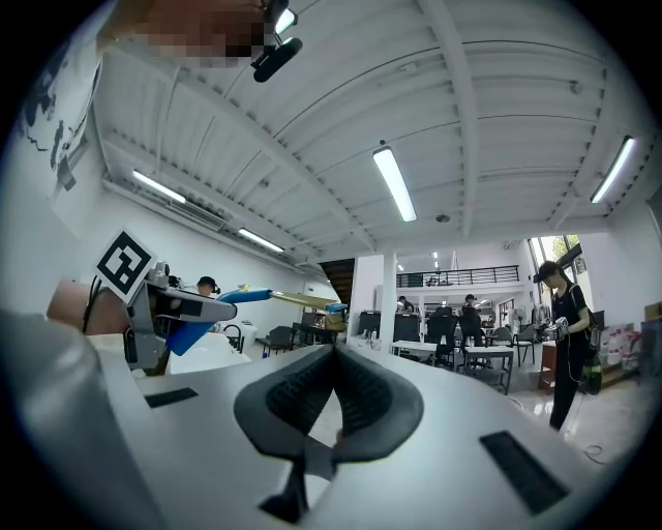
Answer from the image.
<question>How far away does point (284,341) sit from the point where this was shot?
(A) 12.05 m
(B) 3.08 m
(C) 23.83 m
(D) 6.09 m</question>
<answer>(B)</answer>
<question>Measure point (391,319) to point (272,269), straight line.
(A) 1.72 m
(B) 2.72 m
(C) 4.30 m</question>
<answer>(C)</answer>
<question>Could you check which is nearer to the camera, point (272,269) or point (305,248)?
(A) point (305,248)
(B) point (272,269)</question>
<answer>(A)</answer>
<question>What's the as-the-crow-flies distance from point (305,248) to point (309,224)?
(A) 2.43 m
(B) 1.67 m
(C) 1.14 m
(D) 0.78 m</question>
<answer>(C)</answer>
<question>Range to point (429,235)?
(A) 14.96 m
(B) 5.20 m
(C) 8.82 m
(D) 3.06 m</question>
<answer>(D)</answer>
